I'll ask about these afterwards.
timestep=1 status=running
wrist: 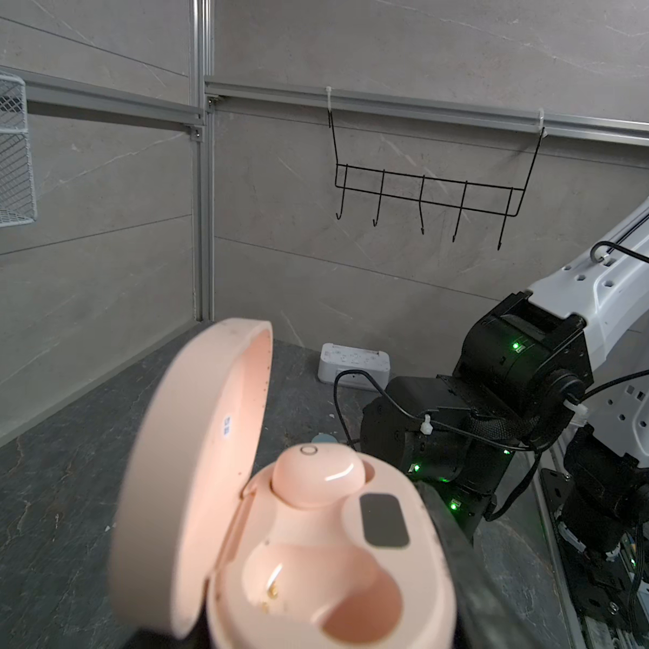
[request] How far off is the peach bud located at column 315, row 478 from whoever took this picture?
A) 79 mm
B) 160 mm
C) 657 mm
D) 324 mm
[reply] A) 79 mm
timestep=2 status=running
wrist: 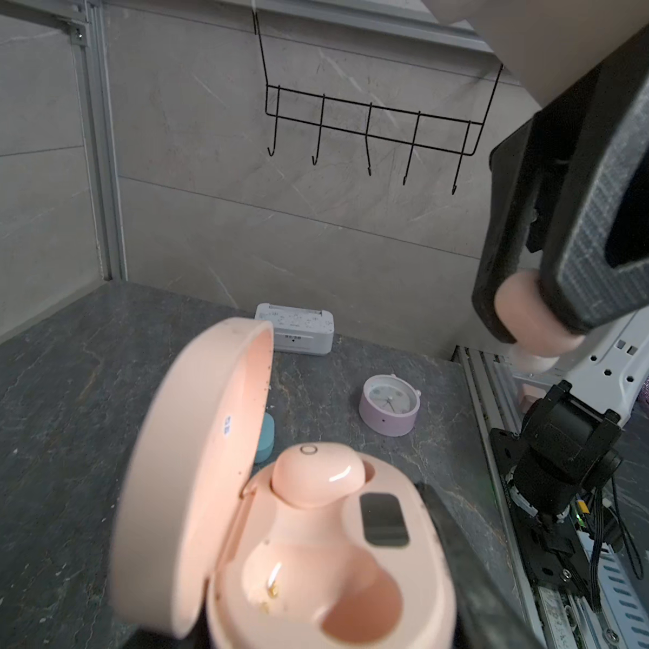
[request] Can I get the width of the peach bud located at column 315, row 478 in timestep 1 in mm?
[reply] 14 mm.
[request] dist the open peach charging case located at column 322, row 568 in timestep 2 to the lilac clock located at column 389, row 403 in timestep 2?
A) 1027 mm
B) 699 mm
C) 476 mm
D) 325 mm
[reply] C) 476 mm
